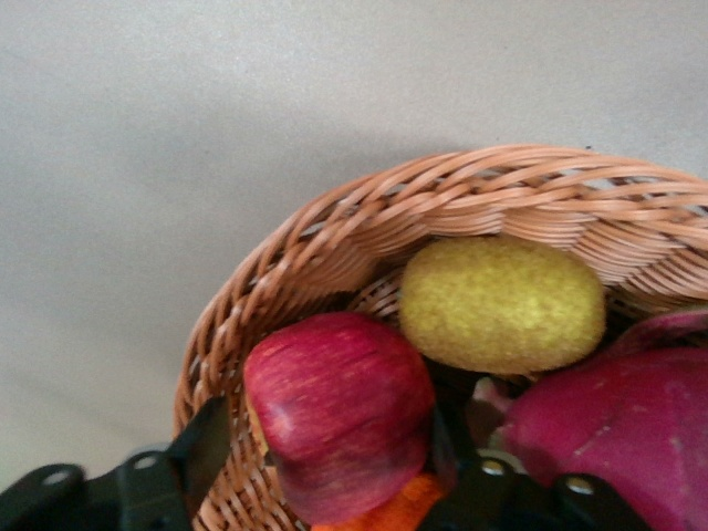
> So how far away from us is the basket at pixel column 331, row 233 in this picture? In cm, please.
Approximately 13.3 cm.
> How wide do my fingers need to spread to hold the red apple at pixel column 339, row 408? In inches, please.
2.3 in wide.
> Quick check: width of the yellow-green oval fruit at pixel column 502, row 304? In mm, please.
Looks like 45 mm.
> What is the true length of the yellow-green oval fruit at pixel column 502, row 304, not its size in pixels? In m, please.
close to 0.064 m
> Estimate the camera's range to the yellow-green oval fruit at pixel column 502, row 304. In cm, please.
Looks like 12.8 cm.
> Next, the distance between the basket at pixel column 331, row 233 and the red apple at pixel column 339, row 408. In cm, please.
approx 5.3 cm
